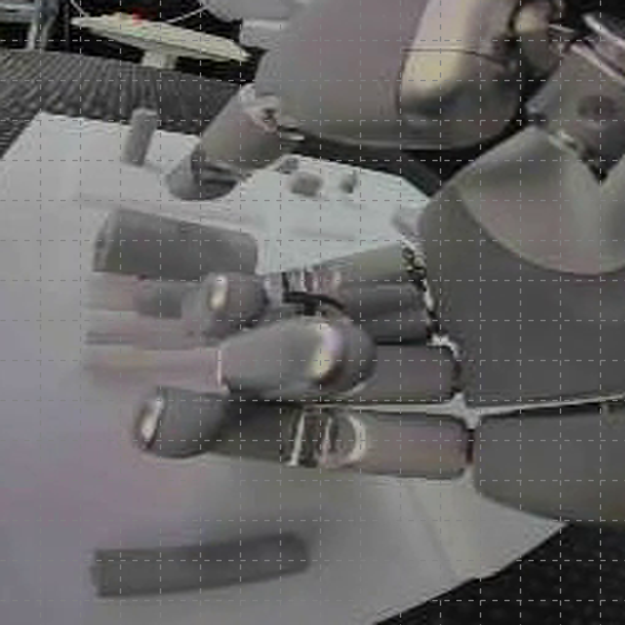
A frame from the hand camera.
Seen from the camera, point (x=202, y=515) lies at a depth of 10.4 centimeters.
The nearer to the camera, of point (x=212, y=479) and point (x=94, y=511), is point (x=94, y=511).
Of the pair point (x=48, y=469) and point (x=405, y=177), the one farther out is point (x=405, y=177).
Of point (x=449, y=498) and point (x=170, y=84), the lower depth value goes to point (x=449, y=498).
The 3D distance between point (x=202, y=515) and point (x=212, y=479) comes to 1.4 centimeters.
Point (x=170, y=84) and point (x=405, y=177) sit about 35.6 centimeters from each other.
